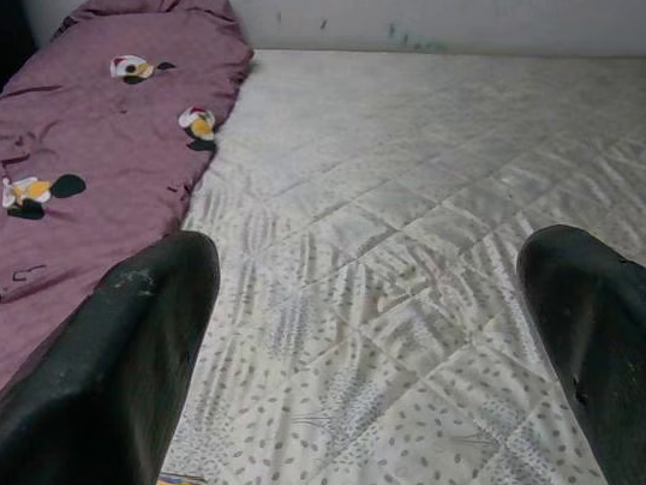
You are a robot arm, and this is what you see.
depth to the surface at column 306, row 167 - 813 mm.
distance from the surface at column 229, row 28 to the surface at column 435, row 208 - 735 mm.
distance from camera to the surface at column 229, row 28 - 1152 mm.
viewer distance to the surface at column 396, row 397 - 481 mm.
